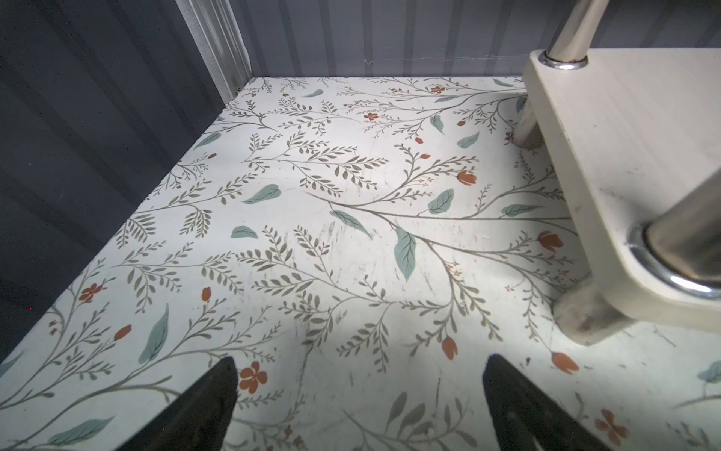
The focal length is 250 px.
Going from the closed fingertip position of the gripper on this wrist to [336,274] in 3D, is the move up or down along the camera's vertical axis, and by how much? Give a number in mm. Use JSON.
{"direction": "up", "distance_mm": 20}

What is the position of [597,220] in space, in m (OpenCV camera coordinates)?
(0.097, -0.002, 0.103)

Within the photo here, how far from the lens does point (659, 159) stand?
0.119 metres

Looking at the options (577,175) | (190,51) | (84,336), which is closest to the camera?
(577,175)

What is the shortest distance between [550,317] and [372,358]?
0.339ft

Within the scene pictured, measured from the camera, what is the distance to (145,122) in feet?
0.915

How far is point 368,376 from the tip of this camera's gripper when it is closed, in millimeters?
46

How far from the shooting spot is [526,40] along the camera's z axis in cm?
32.1

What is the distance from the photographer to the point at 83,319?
16.4cm

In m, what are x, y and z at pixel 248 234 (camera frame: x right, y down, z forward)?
(-0.086, 0.006, 0.195)

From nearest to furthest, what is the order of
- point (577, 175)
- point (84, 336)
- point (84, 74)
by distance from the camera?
point (577, 175) < point (84, 336) < point (84, 74)

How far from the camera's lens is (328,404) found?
12.7 centimetres

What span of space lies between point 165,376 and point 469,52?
1.445 ft

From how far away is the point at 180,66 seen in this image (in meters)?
0.322

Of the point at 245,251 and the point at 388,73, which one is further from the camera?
the point at 388,73

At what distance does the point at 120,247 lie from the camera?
0.197m

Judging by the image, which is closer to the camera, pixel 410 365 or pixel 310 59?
pixel 410 365

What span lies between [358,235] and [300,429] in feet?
0.362

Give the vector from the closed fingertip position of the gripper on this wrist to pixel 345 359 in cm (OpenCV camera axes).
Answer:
(-0.7, 1.7, 4.5)

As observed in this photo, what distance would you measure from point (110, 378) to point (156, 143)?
245mm

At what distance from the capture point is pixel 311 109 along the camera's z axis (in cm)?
29.7

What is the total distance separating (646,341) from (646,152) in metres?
0.092

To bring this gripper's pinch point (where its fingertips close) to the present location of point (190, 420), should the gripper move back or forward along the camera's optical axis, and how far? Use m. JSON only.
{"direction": "back", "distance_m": 0.026}

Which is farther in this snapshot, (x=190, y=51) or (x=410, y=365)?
(x=190, y=51)

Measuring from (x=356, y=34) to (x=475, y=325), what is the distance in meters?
0.368

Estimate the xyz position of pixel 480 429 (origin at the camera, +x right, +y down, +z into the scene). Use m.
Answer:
(0.056, 0.088, 0.117)

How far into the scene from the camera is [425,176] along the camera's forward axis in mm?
218
